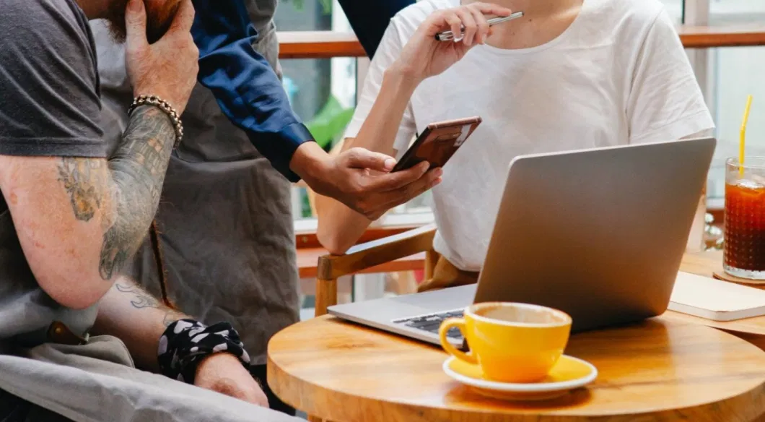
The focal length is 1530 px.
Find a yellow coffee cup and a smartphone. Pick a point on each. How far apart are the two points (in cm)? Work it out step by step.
Yellow coffee cup: at (510, 339), depth ≈ 141.7 cm
Smartphone: at (437, 143), depth ≈ 187.2 cm
Offset in the image plane ≈ 20.8 cm
Depth offset = 187.2 - 141.7 = 45.5 cm
Total distance = √(offset in the image plane² + depth offset²) = √(20.8² + 45.5²) = 50.0 cm
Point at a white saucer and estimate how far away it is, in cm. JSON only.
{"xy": [525, 392], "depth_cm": 144.1}
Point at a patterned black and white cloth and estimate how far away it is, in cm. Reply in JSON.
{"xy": [195, 347], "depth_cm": 183.0}
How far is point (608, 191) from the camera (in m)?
1.572
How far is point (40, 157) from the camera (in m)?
1.575
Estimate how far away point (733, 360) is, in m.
1.598
